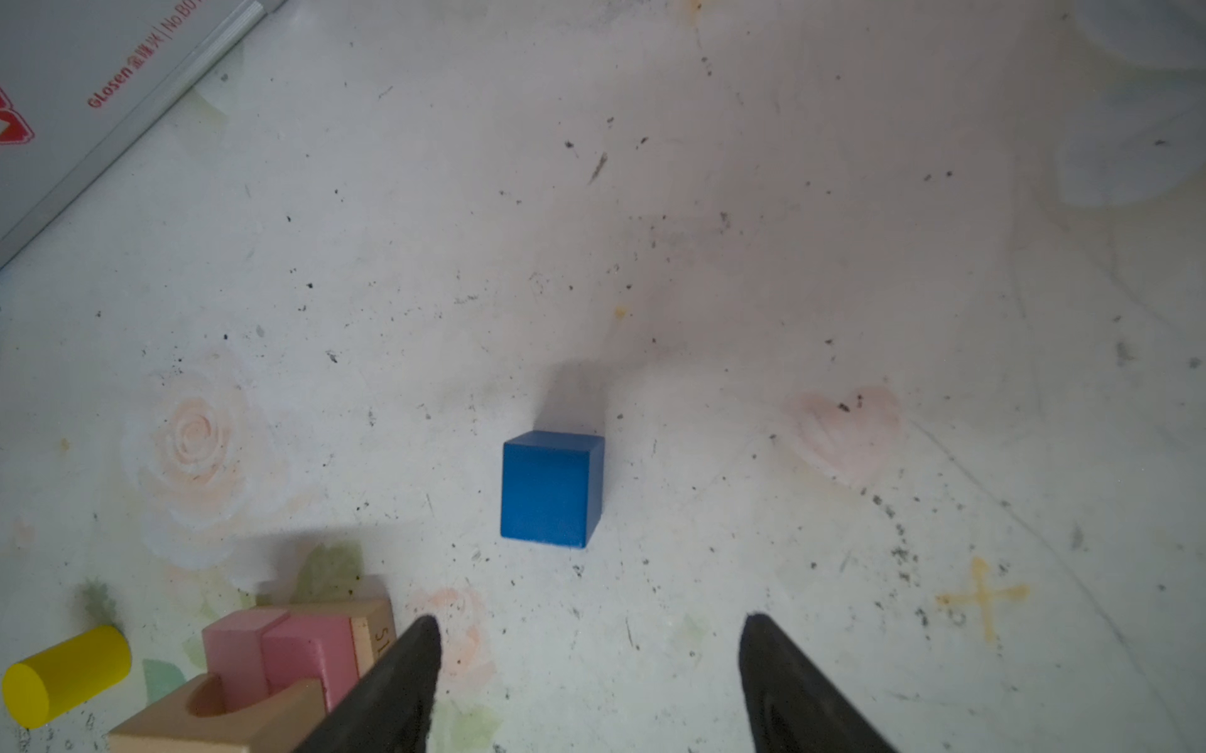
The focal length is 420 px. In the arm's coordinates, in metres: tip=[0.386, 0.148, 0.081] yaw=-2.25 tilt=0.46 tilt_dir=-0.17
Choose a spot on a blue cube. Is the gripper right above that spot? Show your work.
Blue cube: pixel (551, 488)
Going straight down, the gripper lands at: (629, 526)
Gap right in the picture ≈ -0.021 m
Gap up in the picture ≈ 0.020 m
Picture right, in the arm's axes = (cos(yaw), sin(yaw)) = (cos(-2.25), sin(-2.25)) = (-0.628, -0.778)
Picture up, in the arm's axes = (-sin(yaw), cos(yaw)) = (0.778, -0.628)
Move = gap right × picture right + gap up × picture up = -0.021 × (-0.628, -0.778) + 0.020 × (0.778, -0.628) = (0.029, 0.004) m
Goal = tip + move = (0.386, 0.148) + (0.029, 0.004) = (0.415, 0.152) m
Distance to move = √(0.029² + 0.004²) = 0.029 m
Lined up (within 0.02 m)? 0.029 ≥ 0.02, so no
